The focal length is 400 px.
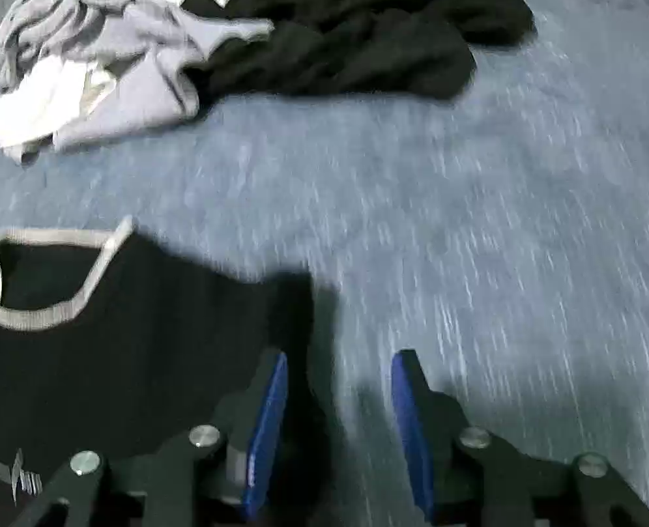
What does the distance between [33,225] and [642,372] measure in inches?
18.17

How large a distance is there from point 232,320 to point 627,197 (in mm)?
254

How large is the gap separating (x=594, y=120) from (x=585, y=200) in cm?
9.2

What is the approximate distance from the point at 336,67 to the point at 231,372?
0.24 m

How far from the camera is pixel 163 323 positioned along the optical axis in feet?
0.65

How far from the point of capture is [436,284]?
20.3cm

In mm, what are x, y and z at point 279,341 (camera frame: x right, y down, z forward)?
(-21, 35, 179)

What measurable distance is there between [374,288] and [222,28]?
0.27m

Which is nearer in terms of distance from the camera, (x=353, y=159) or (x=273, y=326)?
(x=273, y=326)

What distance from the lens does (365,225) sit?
0.23 meters

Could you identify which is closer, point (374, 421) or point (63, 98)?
point (374, 421)

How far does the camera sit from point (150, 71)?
0.31 metres

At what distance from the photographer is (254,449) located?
3.04 inches

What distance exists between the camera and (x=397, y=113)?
0.923 feet

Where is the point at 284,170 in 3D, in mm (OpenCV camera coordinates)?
(-28, -63, 268)

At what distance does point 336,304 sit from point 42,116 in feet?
1.34

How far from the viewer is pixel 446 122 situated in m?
0.27

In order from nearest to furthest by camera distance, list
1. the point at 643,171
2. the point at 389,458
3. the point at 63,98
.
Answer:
the point at 389,458 → the point at 643,171 → the point at 63,98

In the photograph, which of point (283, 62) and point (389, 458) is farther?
point (283, 62)

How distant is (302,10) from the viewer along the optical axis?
12.72 inches

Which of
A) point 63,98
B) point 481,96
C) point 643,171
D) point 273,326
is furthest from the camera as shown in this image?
point 63,98

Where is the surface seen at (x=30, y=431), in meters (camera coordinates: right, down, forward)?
(-0.180, 0.102, 0.179)

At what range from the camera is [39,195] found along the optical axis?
0.32m
